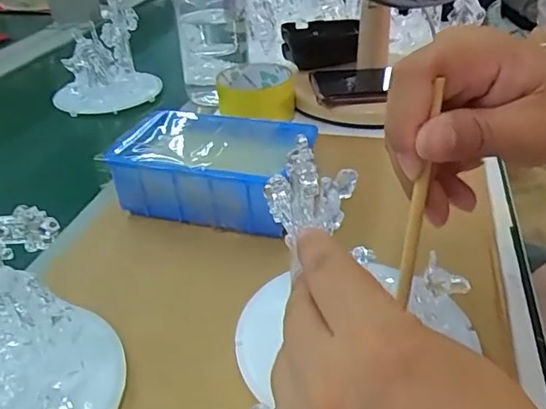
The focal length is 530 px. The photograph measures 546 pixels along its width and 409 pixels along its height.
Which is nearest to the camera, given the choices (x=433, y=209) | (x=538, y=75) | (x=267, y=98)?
(x=538, y=75)

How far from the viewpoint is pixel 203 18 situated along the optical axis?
615 millimetres

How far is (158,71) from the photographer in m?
0.859

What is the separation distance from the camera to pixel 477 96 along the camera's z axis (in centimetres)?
22.3

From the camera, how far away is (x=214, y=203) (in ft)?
1.270

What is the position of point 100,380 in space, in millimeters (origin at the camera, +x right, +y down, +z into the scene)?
(-90, 91, 278)

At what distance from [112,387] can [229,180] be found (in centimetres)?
15.4

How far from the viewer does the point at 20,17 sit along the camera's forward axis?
113.8 centimetres

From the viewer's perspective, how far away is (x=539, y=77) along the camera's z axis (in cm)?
21.4

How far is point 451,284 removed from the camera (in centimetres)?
28.5

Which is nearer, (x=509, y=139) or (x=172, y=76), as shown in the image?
(x=509, y=139)

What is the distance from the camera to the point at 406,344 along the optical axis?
14.9 cm

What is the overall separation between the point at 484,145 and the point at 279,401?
0.129 m

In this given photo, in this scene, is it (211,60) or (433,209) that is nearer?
(433,209)

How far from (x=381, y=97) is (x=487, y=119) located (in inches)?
13.26

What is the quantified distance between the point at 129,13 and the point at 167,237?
375mm

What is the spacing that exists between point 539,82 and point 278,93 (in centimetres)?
35.3

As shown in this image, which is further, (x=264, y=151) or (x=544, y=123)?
(x=264, y=151)

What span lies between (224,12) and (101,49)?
0.148 meters

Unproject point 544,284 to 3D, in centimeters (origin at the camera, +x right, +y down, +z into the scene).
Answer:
(24.3, 7.2, 47.8)

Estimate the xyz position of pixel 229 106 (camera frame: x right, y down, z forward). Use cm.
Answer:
(-4.5, -10.0, 54.7)

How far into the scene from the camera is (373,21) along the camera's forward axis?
577mm

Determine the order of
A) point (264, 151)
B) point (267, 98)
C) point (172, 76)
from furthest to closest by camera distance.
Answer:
point (172, 76)
point (267, 98)
point (264, 151)
